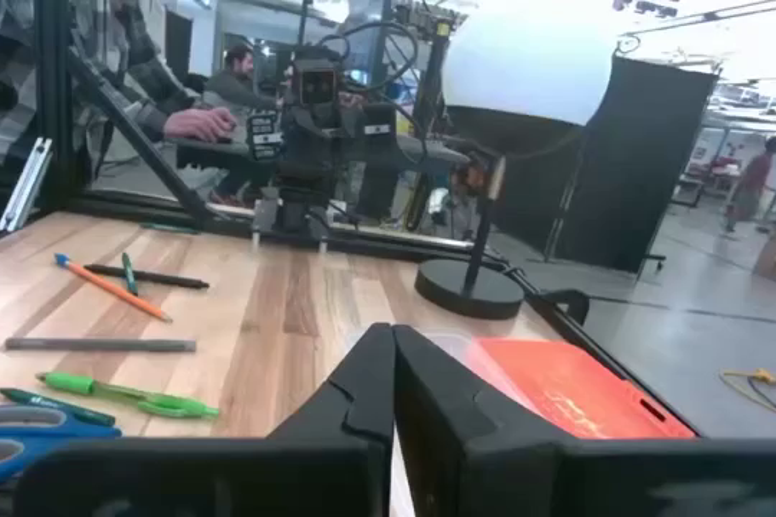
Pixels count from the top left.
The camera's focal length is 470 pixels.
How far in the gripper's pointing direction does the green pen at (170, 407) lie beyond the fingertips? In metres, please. 0.188 m
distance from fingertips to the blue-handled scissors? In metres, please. 0.298 m
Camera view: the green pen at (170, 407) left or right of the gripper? left
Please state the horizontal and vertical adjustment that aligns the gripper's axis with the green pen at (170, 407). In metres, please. 0.140 m left / 0.165 m down
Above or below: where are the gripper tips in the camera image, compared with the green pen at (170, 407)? above
